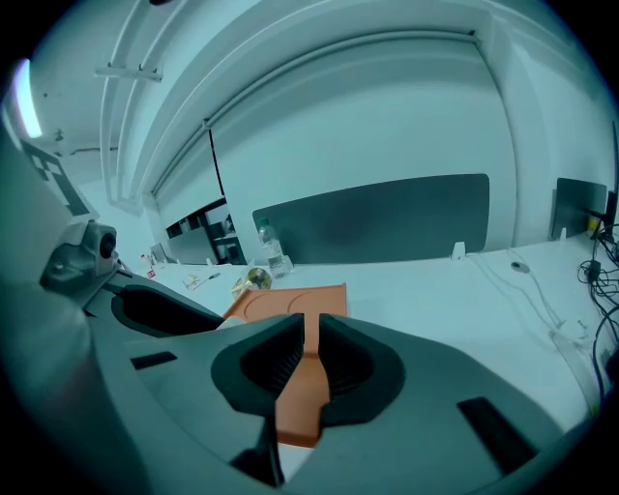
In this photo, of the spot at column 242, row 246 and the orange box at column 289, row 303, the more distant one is the spot at column 242, row 246.
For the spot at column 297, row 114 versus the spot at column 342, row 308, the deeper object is the spot at column 297, row 114.
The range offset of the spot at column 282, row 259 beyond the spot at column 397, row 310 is 25.1 cm.
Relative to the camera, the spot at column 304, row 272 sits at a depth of 53.3 cm.
